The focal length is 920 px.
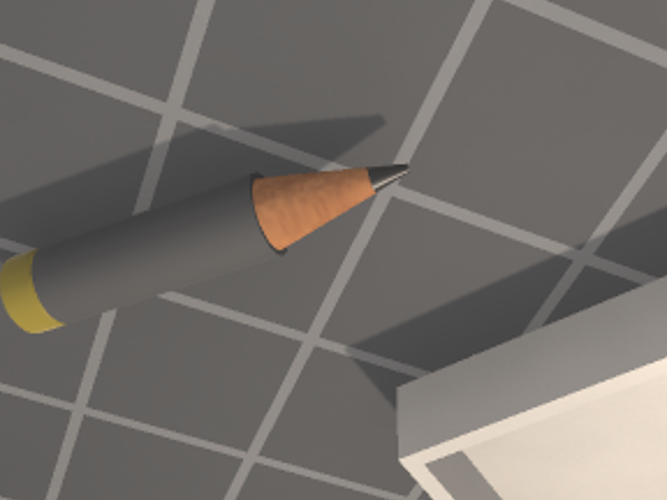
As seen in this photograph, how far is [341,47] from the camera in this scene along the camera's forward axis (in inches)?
7.19

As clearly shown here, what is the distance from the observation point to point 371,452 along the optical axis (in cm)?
25.5

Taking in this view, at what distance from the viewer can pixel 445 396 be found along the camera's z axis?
22.6cm

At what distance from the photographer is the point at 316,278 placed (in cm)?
21.8

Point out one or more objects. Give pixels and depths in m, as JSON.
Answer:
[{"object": "marker", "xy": [179, 244], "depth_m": 0.192}]

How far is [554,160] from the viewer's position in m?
0.196

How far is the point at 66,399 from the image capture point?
0.247 meters
